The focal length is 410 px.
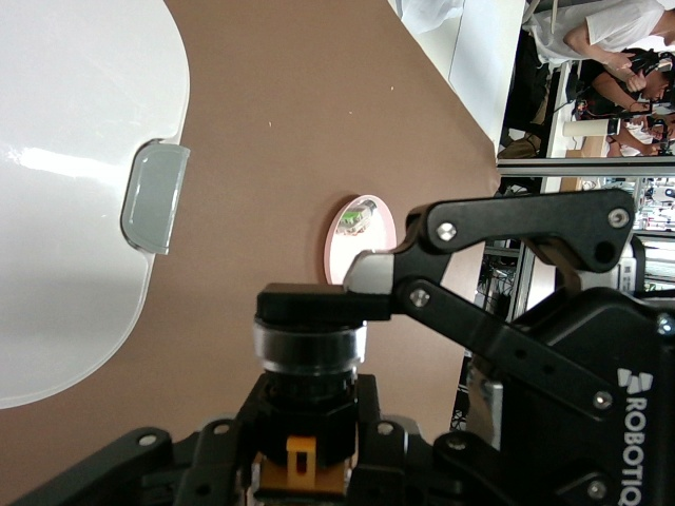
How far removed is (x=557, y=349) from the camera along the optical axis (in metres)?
0.127

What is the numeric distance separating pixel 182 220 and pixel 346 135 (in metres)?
0.293

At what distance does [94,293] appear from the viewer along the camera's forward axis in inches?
8.43

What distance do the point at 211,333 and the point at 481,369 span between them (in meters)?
0.380

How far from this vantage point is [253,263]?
19.48 inches

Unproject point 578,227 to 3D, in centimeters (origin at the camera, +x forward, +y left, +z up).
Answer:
(13.2, -7.8, 1.0)

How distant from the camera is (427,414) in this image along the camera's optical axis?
0.997 metres

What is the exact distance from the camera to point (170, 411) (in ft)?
1.416

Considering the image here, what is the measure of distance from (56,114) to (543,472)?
0.248 m

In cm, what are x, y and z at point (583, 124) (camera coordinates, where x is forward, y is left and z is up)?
(179.7, -107.7, 58.8)

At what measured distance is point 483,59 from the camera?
3.242 feet

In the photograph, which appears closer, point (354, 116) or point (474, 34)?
point (354, 116)

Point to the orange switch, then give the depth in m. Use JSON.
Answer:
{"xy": [307, 407], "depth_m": 0.120}

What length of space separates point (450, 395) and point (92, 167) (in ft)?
3.567

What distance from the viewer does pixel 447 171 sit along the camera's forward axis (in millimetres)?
900

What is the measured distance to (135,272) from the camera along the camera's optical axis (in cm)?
22.9

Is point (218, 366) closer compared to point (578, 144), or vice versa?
point (218, 366)

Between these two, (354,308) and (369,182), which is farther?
(369,182)
